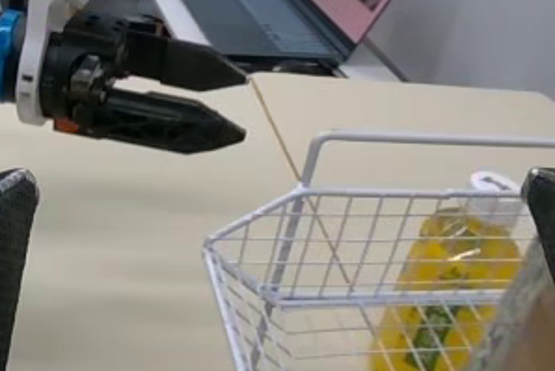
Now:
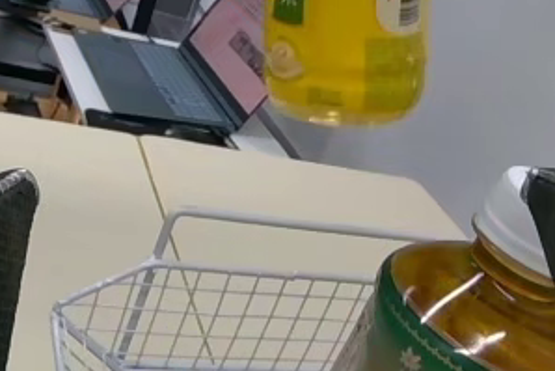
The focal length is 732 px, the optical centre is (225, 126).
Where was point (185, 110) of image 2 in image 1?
[290, 46]
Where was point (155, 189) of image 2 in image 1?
[274, 125]
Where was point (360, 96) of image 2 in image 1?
moved
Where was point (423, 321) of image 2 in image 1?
out of view
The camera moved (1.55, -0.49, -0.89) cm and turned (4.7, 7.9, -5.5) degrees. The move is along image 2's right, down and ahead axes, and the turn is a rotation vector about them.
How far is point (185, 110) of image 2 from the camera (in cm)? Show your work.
In image 1: (290, 46)
Lens distortion: small
With the camera's turn undone = (290, 46) rotated by (-4.7, -7.9, 5.5) degrees = (193, 108)
Shift in x = 193 − 185 = 8 px, too small to triangulate
Estimated depth ≈ 111.1 cm
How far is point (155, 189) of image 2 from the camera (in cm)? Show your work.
In image 1: (274, 125)
Lens distortion: small
With the camera's turn undone = (274, 125) rotated by (-4.7, -7.9, 5.5) degrees = (170, 185)
Shift in x = 170 − 155 = 15 px
Pixels from centre = 170 − 225 = -55 px
Depth = (focal length × move right − pixels from centre × move ahead) ÷ shift = (732 × 1.55 − (-55) × (-0.89)) ÷ 15 = (1134.6 − 48.95) ÷ 15 = 1085.65 ÷ 15 = 72.4 cm
